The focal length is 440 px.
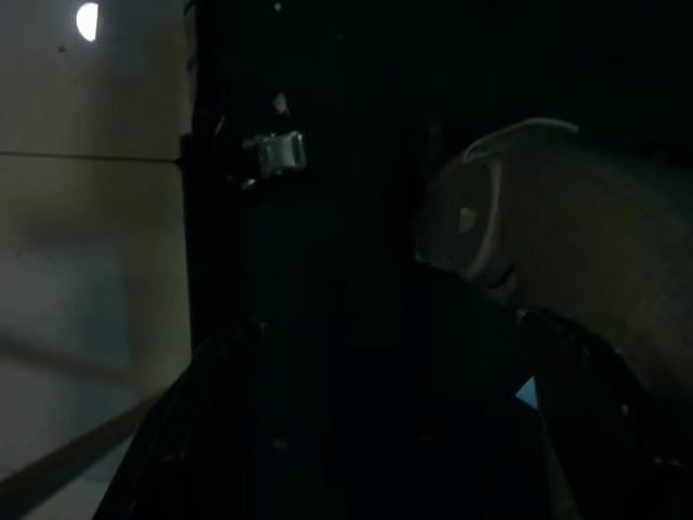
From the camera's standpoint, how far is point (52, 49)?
2.095ft

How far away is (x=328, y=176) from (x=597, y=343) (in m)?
0.615

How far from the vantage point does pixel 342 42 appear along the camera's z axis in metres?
0.620

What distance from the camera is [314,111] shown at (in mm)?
649

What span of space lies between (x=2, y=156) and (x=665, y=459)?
87.3cm

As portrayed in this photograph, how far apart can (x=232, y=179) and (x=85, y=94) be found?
0.254 m

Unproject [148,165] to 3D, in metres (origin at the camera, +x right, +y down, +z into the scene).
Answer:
(-0.316, -0.145, 0.682)

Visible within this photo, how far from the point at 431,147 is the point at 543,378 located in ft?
1.905

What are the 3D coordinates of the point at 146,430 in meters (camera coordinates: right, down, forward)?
(-0.034, 0.028, 0.072)

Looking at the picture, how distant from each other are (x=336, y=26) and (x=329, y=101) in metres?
0.098

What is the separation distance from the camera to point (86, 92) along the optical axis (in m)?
0.654

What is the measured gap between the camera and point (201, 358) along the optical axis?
0.087m

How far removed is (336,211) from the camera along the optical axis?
0.689 m

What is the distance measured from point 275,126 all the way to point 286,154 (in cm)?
4.7

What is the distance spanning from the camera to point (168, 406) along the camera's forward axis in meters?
0.076

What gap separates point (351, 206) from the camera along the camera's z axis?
2.257ft

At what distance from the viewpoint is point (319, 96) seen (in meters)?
0.643

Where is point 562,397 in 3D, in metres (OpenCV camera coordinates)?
(0.043, 0.028, 0.092)
